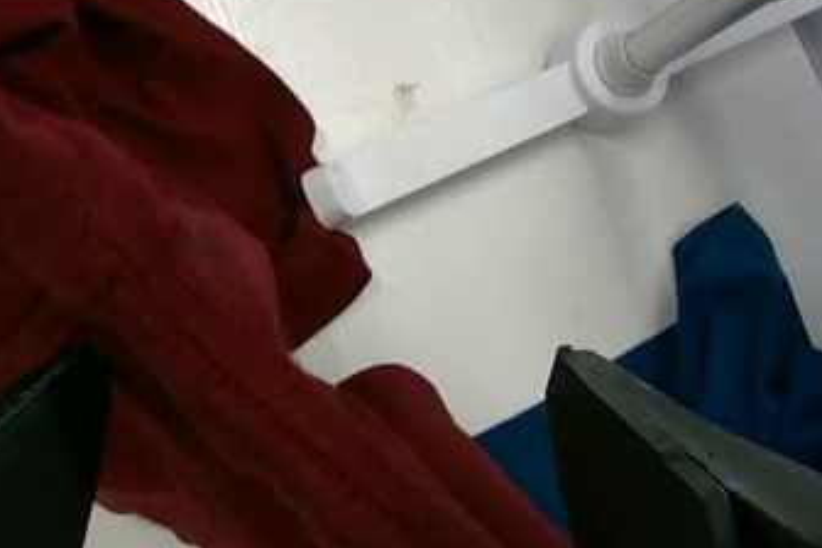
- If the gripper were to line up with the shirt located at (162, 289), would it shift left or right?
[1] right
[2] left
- 2
